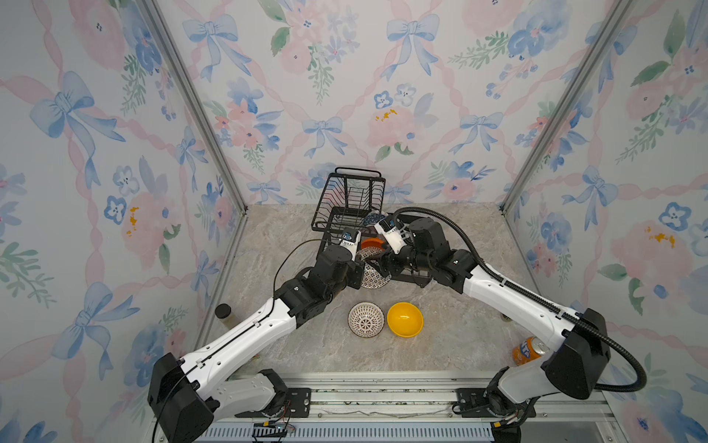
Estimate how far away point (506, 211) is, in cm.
126.0
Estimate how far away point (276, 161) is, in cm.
108.6
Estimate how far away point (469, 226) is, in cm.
116.7
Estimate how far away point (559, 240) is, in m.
0.945
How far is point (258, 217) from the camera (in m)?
1.196
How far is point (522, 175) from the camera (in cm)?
111.3
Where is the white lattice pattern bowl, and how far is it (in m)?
(367, 317), 0.897 m
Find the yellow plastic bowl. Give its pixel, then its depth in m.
(405, 319), 0.867 m
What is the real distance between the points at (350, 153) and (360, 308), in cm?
58.1
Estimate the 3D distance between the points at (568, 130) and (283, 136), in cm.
97.7
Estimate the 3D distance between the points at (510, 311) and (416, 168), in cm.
74.8
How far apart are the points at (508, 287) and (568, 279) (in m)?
0.578
